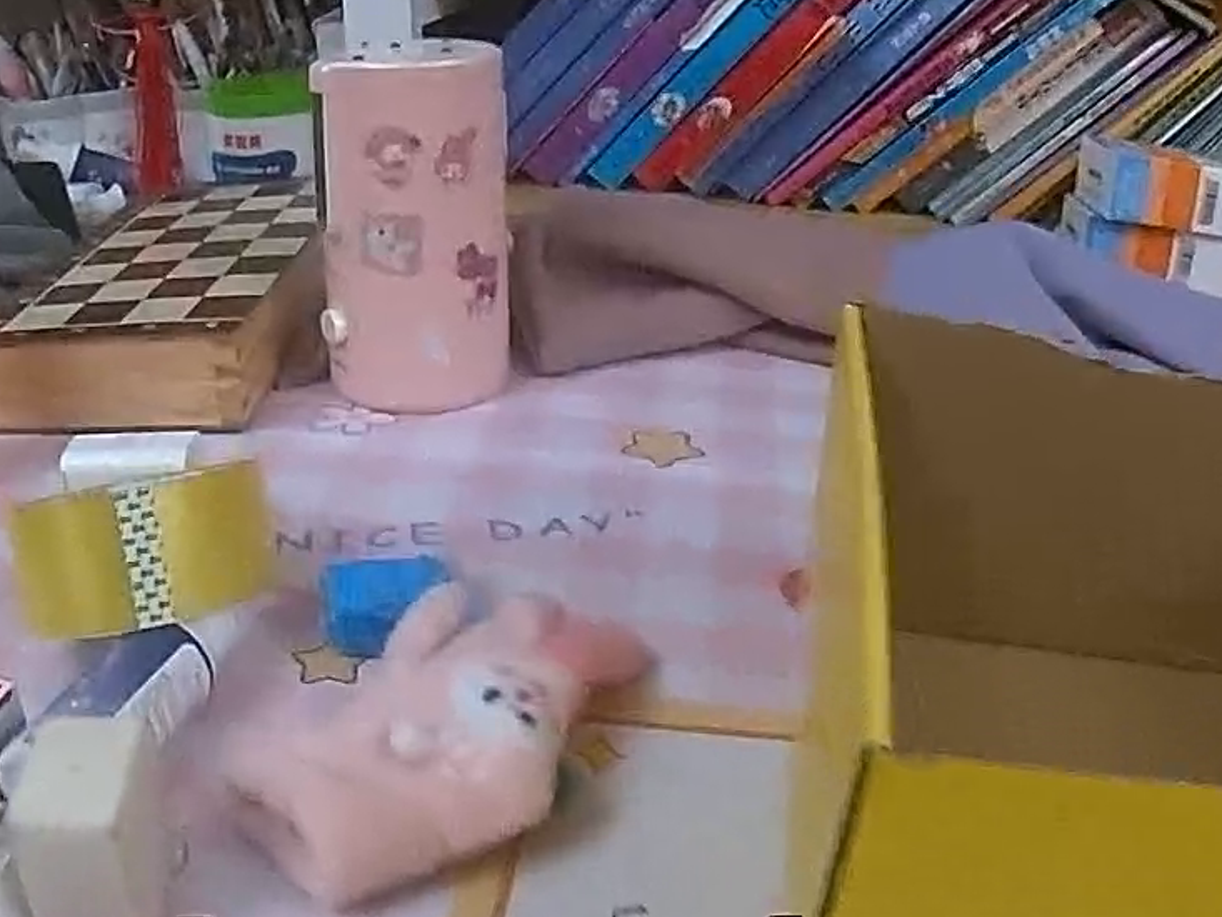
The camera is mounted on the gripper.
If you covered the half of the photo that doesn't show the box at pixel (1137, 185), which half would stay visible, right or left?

right

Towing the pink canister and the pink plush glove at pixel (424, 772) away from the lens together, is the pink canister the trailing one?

no

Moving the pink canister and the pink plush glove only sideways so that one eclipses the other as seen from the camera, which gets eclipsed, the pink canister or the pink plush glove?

the pink canister

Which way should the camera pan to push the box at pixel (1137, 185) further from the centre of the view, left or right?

left

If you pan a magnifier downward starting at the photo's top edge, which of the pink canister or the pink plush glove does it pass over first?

the pink canister

